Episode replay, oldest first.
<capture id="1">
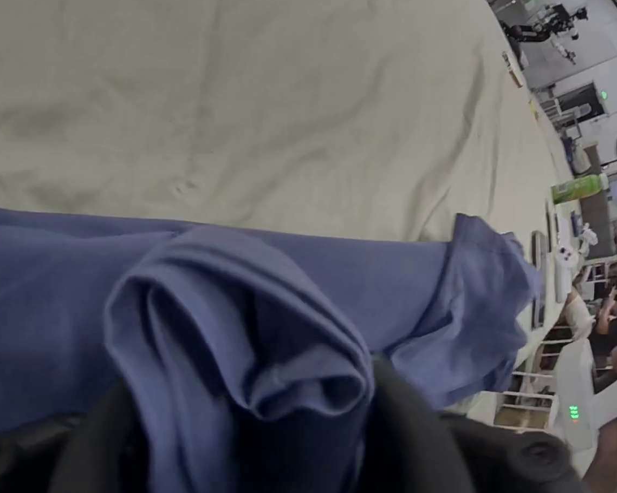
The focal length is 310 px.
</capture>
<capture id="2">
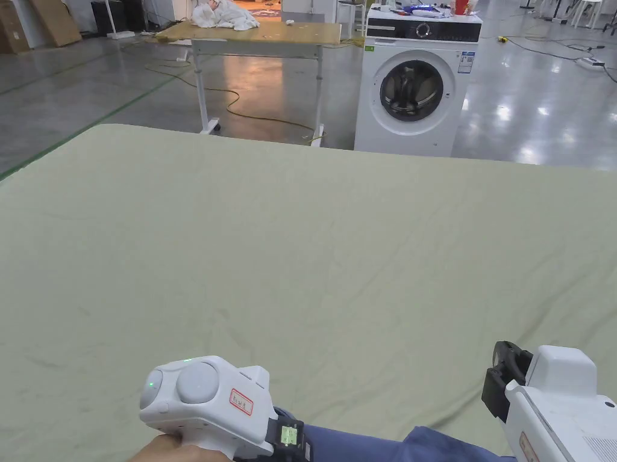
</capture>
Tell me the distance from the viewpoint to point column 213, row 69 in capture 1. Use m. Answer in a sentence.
From where the picture was taken, point column 213, row 69 in capture 1 is about 0.137 m away.
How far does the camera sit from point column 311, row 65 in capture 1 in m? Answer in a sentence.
From the lens, point column 311, row 65 in capture 1 is about 0.178 m away.
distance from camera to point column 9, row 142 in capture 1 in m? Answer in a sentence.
Point column 9, row 142 in capture 1 lies at roughly 0.079 m from the camera.
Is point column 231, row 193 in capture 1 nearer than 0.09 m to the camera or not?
No
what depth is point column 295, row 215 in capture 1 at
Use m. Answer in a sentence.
Measured from the camera, point column 295, row 215 in capture 1 is 0.163 m away.
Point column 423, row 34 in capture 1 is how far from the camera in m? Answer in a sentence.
Looking through the camera, point column 423, row 34 in capture 1 is about 0.293 m away.
